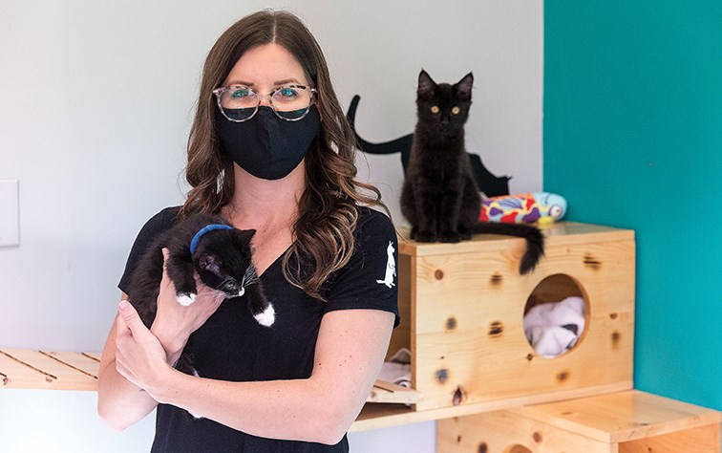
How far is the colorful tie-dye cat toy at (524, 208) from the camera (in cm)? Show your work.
Opposite edges: (481, 208), (567, 208)
True size ≈ 22.8 cm
Apparent size = 567 - 481 = 86 px
Focal length ≈ 860 px
Depth = focal length * true size / apparent size = 860 * 22.8 / 86 = 228.0 cm
